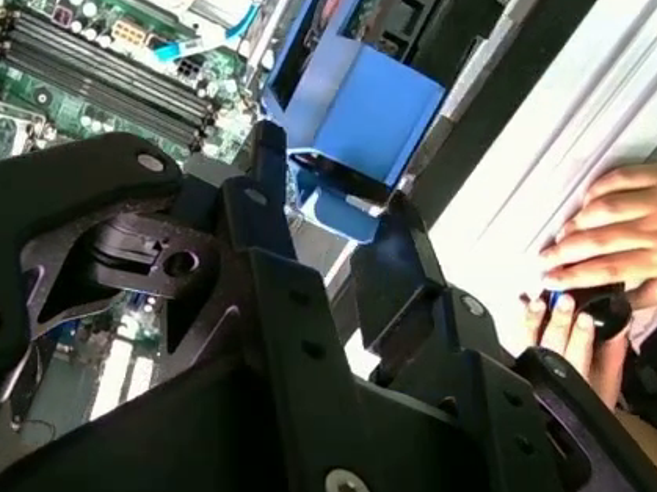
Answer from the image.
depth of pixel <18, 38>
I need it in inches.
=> Its depth is about 14.3 inches.
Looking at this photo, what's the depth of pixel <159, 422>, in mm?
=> Close to 70 millimetres.
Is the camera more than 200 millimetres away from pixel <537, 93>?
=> Yep
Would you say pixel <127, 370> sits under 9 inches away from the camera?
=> Nope
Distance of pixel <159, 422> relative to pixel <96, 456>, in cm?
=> Close to 0.9 centimetres.
